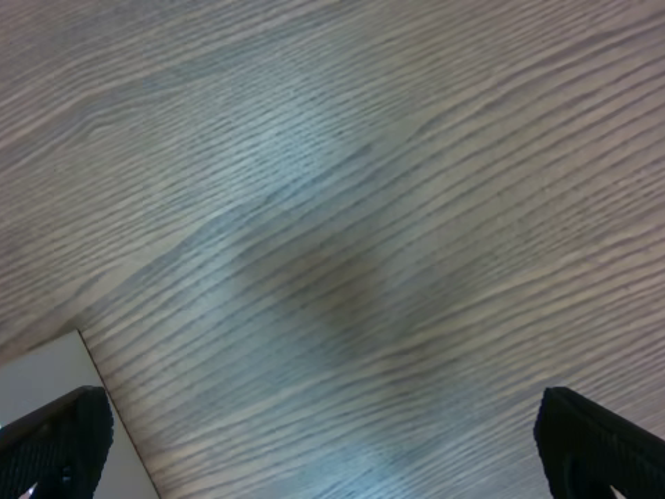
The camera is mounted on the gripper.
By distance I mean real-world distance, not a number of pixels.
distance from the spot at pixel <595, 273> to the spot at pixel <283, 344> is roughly 20.8 cm
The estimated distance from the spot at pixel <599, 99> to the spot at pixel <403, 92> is 12.6 cm.
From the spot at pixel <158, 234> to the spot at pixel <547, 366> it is 26.7 cm.
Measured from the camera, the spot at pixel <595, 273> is 29.9 cm away.
